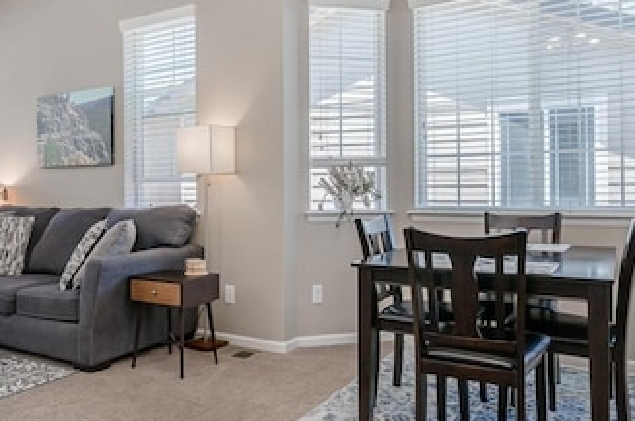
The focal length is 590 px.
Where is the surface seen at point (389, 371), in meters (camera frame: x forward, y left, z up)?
(3.62, -0.41, -0.95)

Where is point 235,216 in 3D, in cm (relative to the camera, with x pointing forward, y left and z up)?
(424, 61, -4)

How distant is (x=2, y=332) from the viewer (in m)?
3.76

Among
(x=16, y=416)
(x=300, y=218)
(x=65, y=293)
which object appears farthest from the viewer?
(x=300, y=218)

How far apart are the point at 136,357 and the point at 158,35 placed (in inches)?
99.8

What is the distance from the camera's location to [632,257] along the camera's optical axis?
2517 mm

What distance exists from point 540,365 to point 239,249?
7.40ft

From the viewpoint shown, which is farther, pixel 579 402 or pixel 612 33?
pixel 612 33

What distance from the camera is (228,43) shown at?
4.22 metres

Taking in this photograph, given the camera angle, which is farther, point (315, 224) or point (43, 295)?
point (315, 224)

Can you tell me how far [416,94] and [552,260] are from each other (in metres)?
2.01

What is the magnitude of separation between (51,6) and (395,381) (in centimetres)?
434

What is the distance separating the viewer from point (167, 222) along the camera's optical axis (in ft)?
13.8

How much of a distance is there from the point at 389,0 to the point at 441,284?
8.96ft

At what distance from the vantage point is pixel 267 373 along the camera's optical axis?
3.59m

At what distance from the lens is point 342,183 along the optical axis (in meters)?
4.20

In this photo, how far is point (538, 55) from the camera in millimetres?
4058

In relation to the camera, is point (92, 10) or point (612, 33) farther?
point (92, 10)

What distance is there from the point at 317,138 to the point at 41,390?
8.04 ft

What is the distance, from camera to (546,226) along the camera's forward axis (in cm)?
352

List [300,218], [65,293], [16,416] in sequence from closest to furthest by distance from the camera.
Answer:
[16,416]
[65,293]
[300,218]

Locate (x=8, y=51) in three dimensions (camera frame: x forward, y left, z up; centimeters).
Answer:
(537, 299, 154)

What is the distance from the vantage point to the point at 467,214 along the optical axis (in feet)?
13.8
